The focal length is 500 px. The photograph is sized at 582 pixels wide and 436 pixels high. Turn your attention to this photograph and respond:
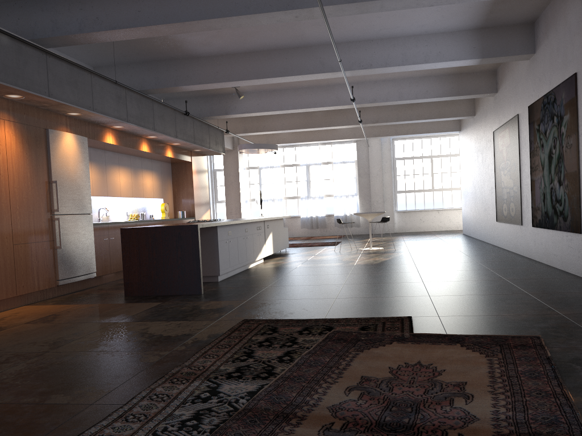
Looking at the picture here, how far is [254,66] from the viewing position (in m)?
9.01

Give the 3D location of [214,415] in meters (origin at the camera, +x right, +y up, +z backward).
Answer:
(-0.51, -0.98, -2.65)

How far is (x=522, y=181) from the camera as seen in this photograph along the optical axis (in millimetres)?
9471

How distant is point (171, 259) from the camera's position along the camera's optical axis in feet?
22.8

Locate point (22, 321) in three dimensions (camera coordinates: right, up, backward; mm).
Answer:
(-3229, -1033, -5606)

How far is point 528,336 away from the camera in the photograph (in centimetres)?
385

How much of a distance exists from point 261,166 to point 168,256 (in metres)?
14.1

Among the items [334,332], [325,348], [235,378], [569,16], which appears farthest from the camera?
[569,16]

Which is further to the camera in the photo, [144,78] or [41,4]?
[144,78]

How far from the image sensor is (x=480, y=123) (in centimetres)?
1331

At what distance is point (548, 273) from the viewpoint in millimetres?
7144

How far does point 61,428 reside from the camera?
2.64 meters

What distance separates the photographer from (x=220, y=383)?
10.3 feet

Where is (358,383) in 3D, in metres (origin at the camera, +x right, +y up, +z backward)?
(0.27, -0.92, -3.00)

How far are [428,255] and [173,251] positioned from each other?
18.5 ft

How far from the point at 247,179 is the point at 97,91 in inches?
523

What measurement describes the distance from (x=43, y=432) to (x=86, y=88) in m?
6.06

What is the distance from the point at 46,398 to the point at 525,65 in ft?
29.1

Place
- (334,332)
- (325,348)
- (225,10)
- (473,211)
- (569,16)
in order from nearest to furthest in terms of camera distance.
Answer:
(325,348)
(334,332)
(225,10)
(569,16)
(473,211)

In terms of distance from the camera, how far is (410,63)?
28.2 ft

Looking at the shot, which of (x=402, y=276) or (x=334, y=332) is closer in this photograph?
(x=334, y=332)

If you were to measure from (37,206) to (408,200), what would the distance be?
15301mm

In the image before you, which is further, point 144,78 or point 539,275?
point 144,78
